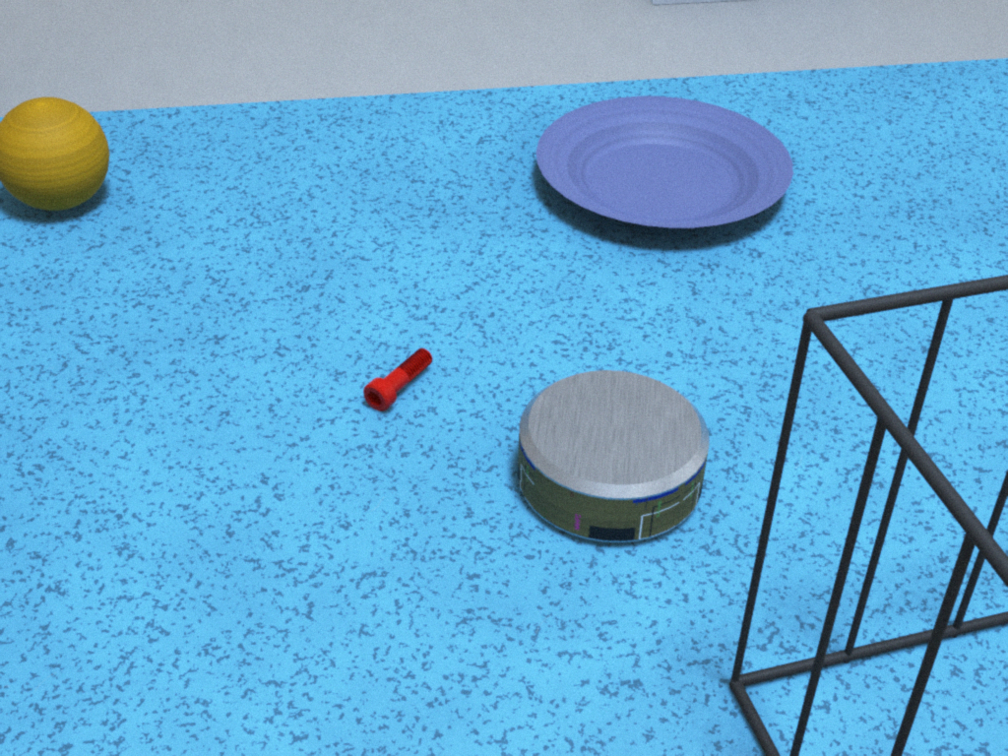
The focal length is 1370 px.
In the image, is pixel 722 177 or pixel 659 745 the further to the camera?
pixel 722 177

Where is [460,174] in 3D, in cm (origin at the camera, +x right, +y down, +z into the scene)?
(-2.7, -12.5, 83.7)

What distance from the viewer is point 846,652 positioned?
549 millimetres

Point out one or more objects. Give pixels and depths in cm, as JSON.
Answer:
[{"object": "bolt", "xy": [396, 380], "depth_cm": 66.6}, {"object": "can", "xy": [611, 456], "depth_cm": 59.3}]

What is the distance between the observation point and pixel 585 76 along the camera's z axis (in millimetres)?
2785

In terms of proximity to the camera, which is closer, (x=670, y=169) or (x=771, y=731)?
(x=771, y=731)

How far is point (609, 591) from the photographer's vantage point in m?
0.580

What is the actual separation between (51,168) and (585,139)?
317 millimetres

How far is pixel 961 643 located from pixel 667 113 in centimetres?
42.4

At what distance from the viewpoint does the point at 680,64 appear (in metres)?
2.835

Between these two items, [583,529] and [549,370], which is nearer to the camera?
[583,529]

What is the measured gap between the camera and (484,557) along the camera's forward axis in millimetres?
593

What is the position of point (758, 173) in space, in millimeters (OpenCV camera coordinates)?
(153, -123, 824)

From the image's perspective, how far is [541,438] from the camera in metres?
0.601

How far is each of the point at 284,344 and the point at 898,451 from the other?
310mm

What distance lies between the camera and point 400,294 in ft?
2.428

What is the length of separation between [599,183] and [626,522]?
29.7 centimetres

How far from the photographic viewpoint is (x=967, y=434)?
26.07 inches
